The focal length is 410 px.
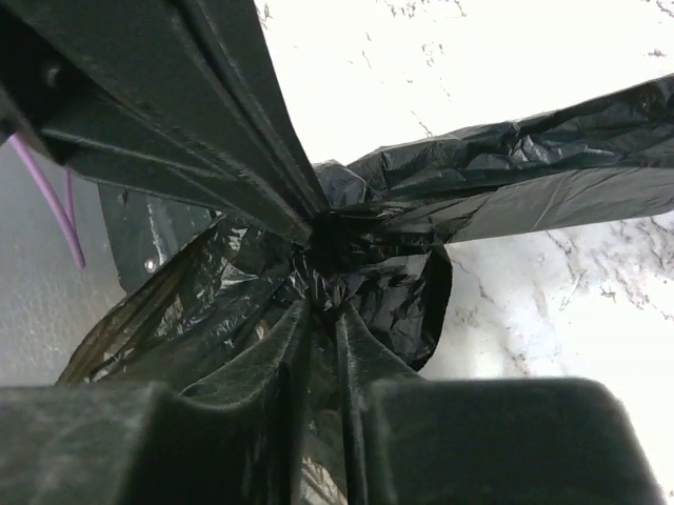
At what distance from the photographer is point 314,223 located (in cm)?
12.5

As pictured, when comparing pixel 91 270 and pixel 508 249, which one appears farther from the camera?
pixel 91 270

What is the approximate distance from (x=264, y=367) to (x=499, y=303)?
0.18 meters

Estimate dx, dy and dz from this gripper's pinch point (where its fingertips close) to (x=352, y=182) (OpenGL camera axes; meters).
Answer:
(0.010, 0.046, -0.003)

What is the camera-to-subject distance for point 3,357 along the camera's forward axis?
1.564ft

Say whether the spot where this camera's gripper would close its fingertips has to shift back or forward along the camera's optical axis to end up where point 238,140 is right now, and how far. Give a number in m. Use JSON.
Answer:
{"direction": "back", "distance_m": 0.055}

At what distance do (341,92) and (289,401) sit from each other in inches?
9.91

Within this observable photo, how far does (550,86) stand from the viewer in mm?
230

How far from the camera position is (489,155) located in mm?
167

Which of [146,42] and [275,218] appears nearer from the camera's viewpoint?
[146,42]

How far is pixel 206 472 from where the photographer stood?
0.159ft

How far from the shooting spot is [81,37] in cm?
6.1

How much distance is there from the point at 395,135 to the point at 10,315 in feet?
1.62

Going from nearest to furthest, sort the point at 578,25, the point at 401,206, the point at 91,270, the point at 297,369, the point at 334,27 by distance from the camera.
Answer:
the point at 297,369 → the point at 401,206 → the point at 578,25 → the point at 334,27 → the point at 91,270

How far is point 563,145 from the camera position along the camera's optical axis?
6.41 inches

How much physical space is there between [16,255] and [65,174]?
0.438 ft

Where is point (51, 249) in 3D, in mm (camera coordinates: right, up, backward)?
(-317, 6, -448)

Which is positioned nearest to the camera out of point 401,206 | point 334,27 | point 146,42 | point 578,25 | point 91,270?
point 146,42

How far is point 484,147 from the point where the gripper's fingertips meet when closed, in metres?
0.09

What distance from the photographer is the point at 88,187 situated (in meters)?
0.42

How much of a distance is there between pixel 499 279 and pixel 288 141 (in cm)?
17.1

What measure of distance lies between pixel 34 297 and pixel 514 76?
0.52m

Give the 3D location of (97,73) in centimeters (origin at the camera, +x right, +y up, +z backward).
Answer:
(-3.9, 2.9, -6.6)

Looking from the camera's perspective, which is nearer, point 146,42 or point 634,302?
point 146,42

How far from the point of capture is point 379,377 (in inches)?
3.16

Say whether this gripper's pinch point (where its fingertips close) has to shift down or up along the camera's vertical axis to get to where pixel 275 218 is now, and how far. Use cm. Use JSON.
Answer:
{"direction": "up", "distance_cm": 3.0}

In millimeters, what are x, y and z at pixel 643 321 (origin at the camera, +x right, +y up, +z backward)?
(150, -33, -201)
